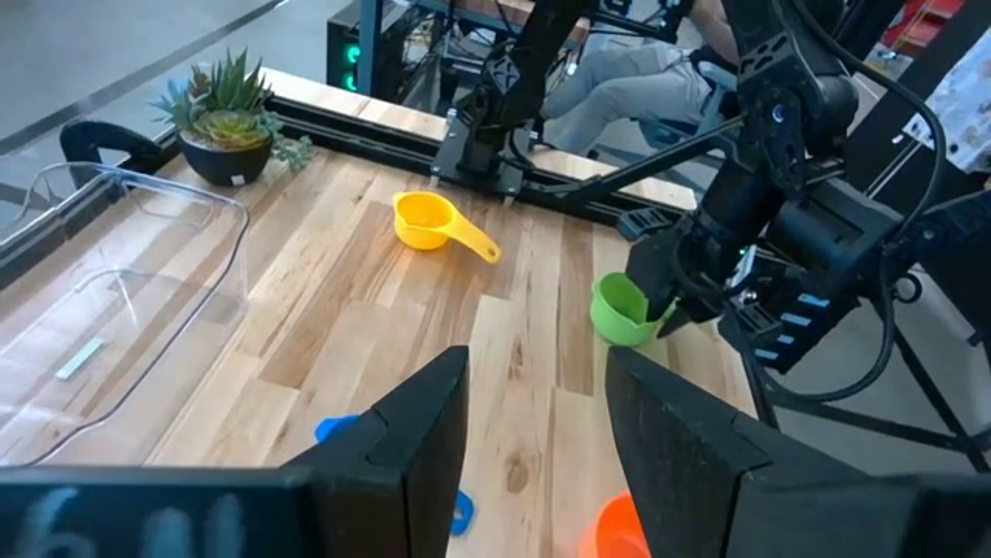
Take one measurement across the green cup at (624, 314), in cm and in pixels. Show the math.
True size ≈ 7.9 cm
Edge pixels: (593, 288), (650, 336)
Size in pixels = √((650 − 593)² + (336 − 288)²) = 75 px
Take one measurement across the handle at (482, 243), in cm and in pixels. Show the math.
True size ≈ 6.8 cm
Edge pixels: (451, 222), (500, 255)
Size in pixels = √((500 − 451)² + (255 − 222)²) = 59 px
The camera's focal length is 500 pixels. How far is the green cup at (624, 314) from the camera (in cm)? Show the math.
Distance from the camera = focal length × true size / size in pixels = 500 × 7.9 / 75 = 52.7 cm
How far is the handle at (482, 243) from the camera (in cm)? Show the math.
Distance from the camera = focal length × true size / size in pixels = 500 × 6.8 / 59 = 57.6 cm
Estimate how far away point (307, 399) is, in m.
0.427
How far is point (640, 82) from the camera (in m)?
1.998
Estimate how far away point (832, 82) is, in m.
0.354
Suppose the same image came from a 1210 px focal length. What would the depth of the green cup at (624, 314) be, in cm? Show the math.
Distance from the camera = focal length × true size / size in pixels = 1210 × 7.9 / 75 = 127.5 cm
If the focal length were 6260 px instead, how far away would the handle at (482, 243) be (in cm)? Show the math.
Distance from the camera = focal length × true size / size in pixels = 6260 × 6.8 / 59 = 721.5 cm
